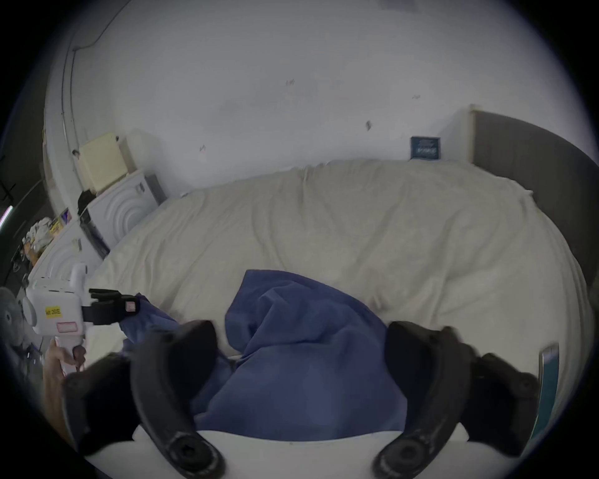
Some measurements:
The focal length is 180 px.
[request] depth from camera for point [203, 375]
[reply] Approx. 6.4 centimeters.
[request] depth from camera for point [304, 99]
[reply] Approx. 68.7 centimeters.
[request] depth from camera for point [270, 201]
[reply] Approx. 55.6 centimeters.
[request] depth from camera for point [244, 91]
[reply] Approx. 68.9 centimeters.
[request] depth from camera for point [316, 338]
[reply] Approx. 17.7 centimeters.
